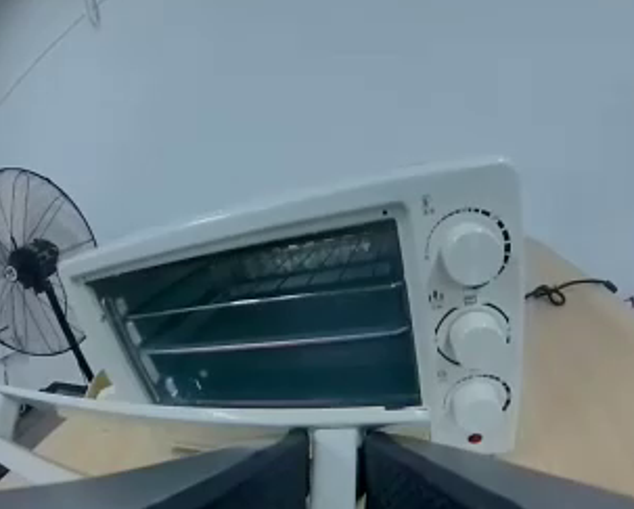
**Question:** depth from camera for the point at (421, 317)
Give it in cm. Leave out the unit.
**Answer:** 21.0

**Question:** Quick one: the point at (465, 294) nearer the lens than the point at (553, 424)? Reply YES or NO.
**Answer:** YES

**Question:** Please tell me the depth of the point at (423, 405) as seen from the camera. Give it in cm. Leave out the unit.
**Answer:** 23.3

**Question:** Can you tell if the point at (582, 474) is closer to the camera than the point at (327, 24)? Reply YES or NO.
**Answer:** YES

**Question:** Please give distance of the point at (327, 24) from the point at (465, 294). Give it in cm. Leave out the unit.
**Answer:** 109.7

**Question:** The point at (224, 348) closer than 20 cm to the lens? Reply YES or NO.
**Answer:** NO

